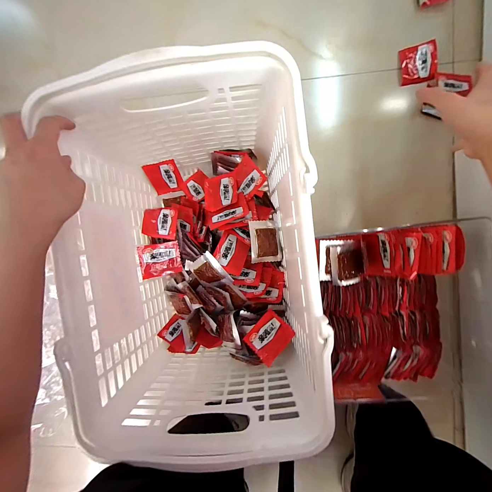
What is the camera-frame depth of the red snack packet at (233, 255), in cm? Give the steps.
Edge pixels: (241, 237), (225, 271)
Actual size parallel to the image plane ≈ 6.6 cm
Size in pixels = √((241 − 225)² + (271 − 237)²) = 38 px
Focal length ≈ 220 px
Distance from the camera = focal length × actual size / size in pixels = 220 × 6.6 / 38 = 38.2 cm
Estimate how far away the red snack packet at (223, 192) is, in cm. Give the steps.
Edge pixels: (220, 175), (220, 210)
Actual size parallel to the image plane ≈ 6.4 cm
Size in pixels = 210 − 175 = 35 px
Distance from the camera = focal length × actual size / size in pixels = 220 × 6.4 / 35 = 40.2 cm
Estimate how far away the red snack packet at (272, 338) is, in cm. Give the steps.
Edge pixels: (284, 320), (255, 353)
Actual size parallel to the image plane ≈ 7.3 cm
Size in pixels = √((284 − 255)² + (353 − 320)²) = 44 px
Distance from the camera = focal length × actual size / size in pixels = 220 × 7.3 / 44 = 36.5 cm
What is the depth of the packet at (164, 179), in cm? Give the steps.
Edge pixels: (148, 180), (180, 173)
Actual size parallel to the image plane ≈ 6.5 cm
Size in pixels = √((180 − 148)² + (180 − 173)²) = 33 px
Distance from the camera = focal length × actual size / size in pixels = 220 × 6.5 / 33 = 43.3 cm
